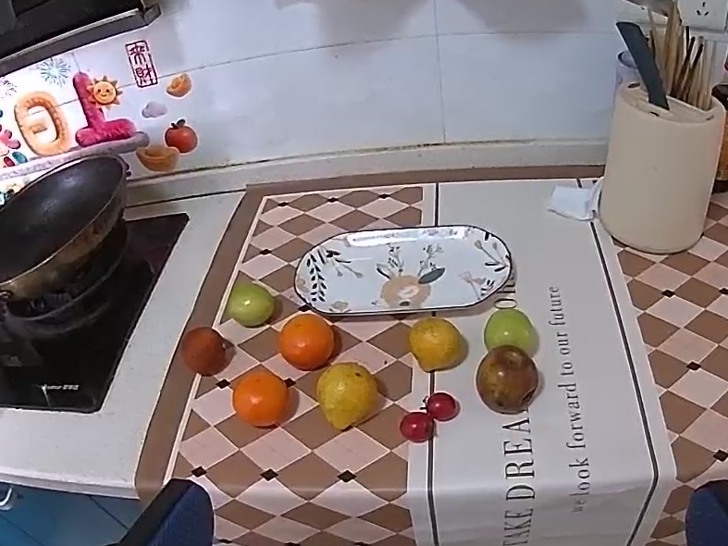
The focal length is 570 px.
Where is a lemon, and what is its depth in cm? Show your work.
Pixel: (347, 391)
Edges: (333, 365), (361, 421)
Apparent size = √((361 − 333)² + (421 − 365)²) = 63 px
Actual size ≈ 6.4 cm
Depth = focal length × actual size / apparent size = 570 × 6.4 / 63 = 57.9 cm
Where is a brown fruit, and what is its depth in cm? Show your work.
Pixel: (506, 383)
Edges: (492, 409), (521, 351)
Apparent size = √((521 − 492)² + (409 − 351)²) = 65 px
Actual size ≈ 6.6 cm
Depth = focal length × actual size / apparent size = 570 × 6.6 / 65 = 57.9 cm
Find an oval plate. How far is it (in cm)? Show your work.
Pixel: (418, 270)
Edges: (295, 278), (510, 263)
Apparent size = √((510 − 295)² + (278 − 263)²) = 216 px
Actual size ≈ 28.0 cm
Depth = focal length × actual size / apparent size = 570 × 28.0 / 216 = 73.9 cm
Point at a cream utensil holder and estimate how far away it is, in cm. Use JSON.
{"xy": [660, 153], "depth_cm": 65.1}
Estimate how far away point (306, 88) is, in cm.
81.7
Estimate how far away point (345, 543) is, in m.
0.610
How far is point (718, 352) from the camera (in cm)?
63.1
